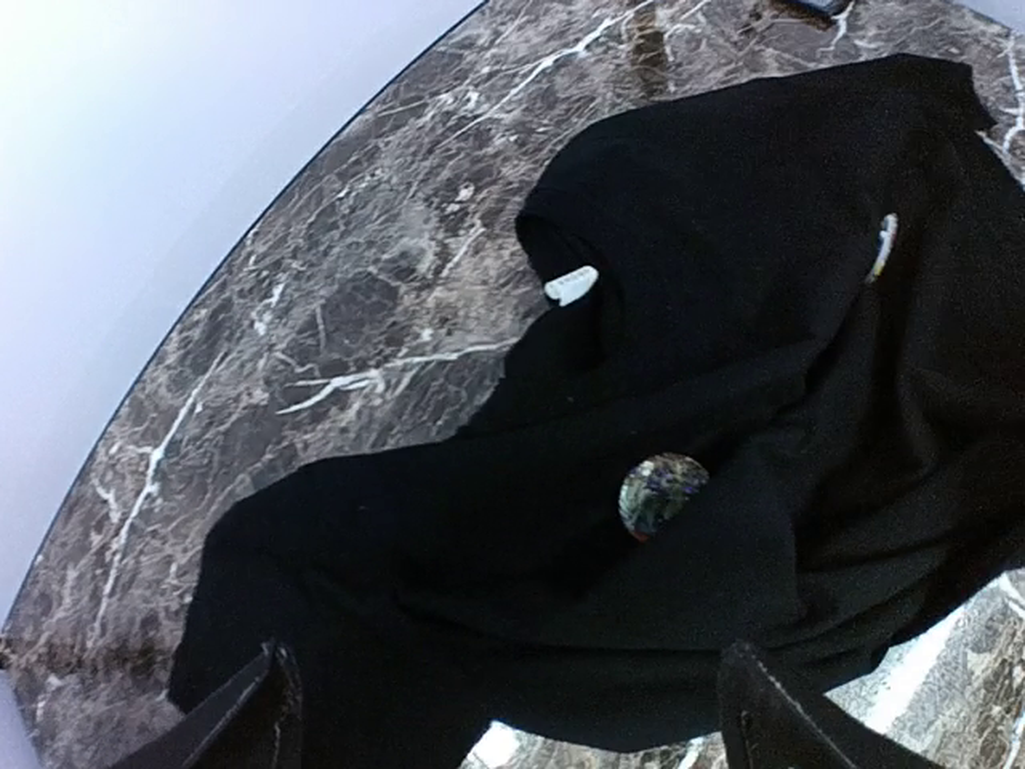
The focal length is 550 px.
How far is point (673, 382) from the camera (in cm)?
24.8
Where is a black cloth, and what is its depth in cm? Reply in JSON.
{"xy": [457, 583], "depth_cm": 24.5}
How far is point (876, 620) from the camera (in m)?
0.18
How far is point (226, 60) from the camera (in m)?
0.35
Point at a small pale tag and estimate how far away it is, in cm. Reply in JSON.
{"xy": [574, 284], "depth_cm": 28.5}
